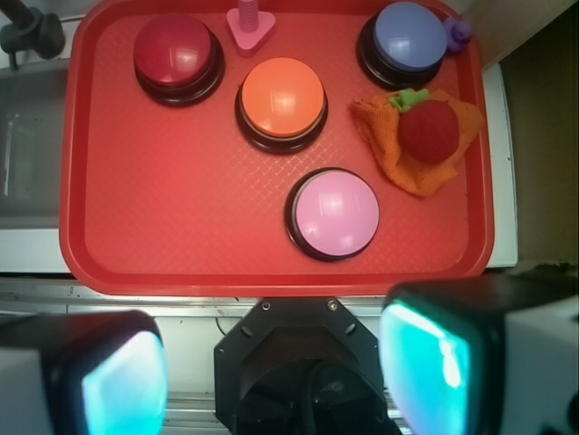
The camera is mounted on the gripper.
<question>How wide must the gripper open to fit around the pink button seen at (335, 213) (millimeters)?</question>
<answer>Probably around 83 millimeters.</answer>
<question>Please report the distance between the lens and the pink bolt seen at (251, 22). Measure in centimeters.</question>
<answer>The depth is 27.7 centimeters.</answer>
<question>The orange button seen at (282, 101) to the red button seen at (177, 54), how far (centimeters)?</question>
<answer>That's roughly 10.2 centimeters.</answer>
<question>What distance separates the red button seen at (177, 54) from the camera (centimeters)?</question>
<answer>Somewhere near 25.6 centimeters.</answer>
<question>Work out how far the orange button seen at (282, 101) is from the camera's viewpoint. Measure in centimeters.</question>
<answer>I'd estimate 25.6 centimeters.</answer>
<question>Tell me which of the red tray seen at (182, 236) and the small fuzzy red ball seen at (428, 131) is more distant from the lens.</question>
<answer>That would be the red tray.</answer>
